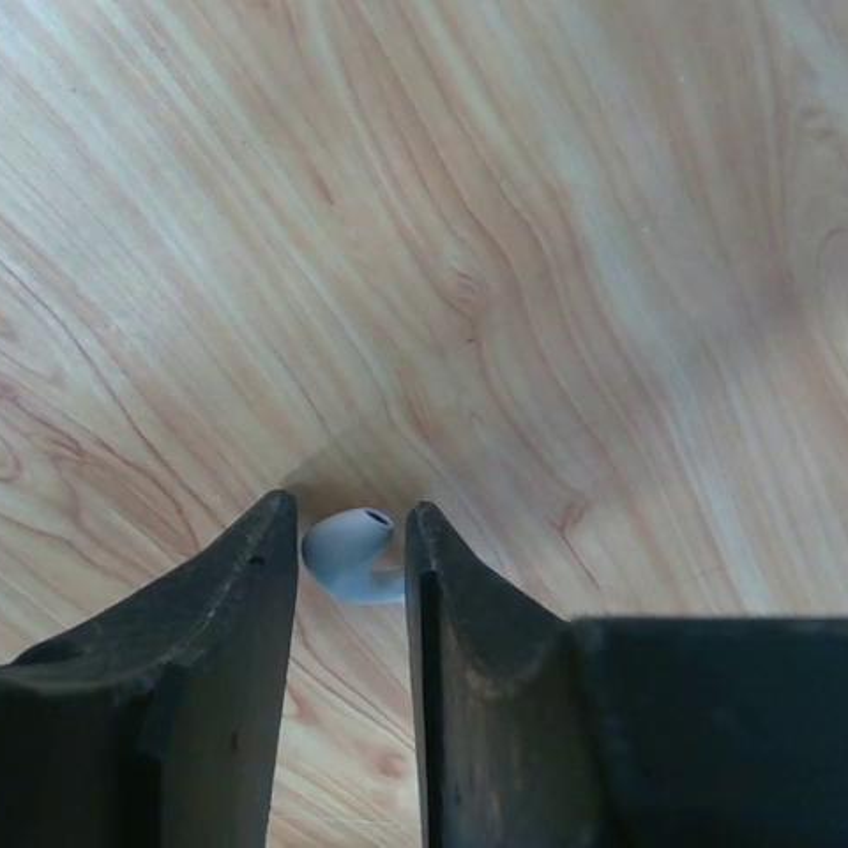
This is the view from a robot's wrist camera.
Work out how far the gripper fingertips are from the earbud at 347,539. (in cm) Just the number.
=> 0.6
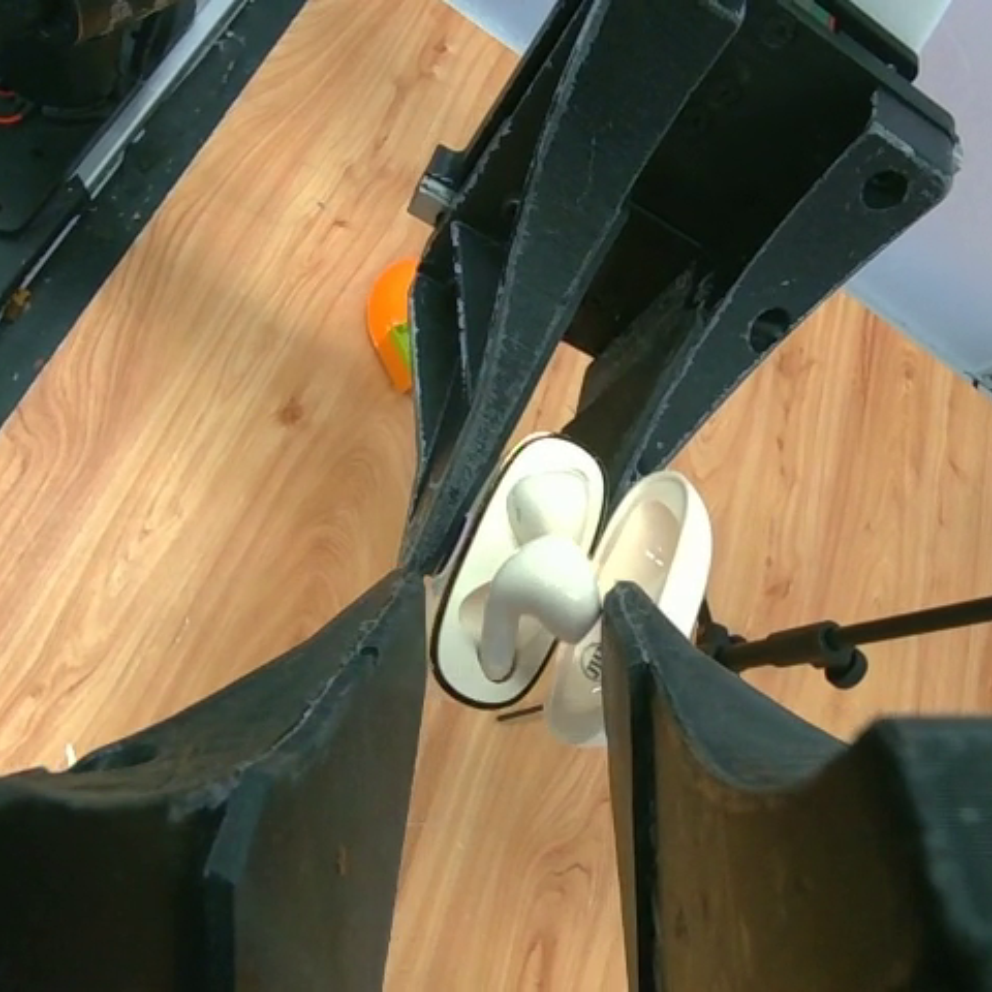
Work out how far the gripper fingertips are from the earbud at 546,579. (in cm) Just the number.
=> 0.7
